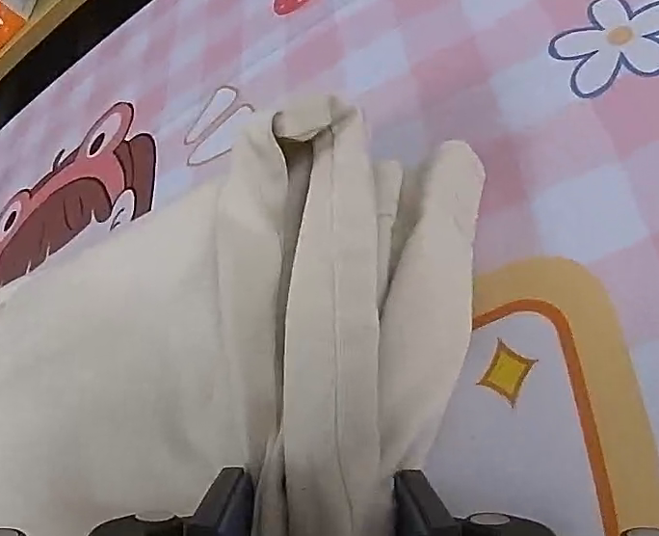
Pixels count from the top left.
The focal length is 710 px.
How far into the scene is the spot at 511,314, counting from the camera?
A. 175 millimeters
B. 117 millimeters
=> A.
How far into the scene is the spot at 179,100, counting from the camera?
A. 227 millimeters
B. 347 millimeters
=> B.
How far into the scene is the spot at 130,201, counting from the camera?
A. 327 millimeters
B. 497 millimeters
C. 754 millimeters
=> A.
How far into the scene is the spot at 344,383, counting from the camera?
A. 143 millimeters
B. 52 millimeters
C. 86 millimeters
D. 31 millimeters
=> A.
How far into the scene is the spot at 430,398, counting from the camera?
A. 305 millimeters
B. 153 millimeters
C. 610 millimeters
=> B.
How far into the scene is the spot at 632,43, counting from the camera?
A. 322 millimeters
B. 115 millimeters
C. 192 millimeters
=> C.
